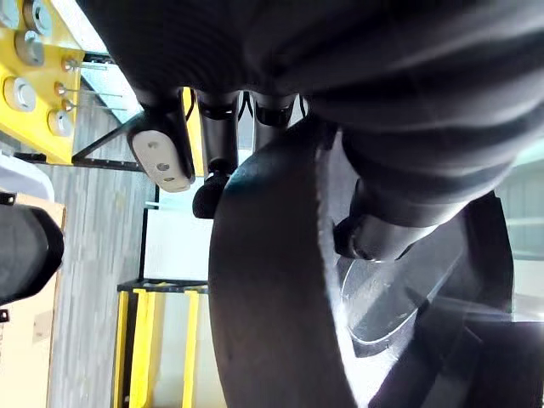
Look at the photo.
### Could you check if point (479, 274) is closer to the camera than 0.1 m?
No

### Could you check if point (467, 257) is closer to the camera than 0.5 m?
Yes

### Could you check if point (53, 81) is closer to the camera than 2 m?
Yes

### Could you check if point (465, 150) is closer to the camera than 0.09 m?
Yes

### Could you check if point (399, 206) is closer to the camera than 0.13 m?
Yes

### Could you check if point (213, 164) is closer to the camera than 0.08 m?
No

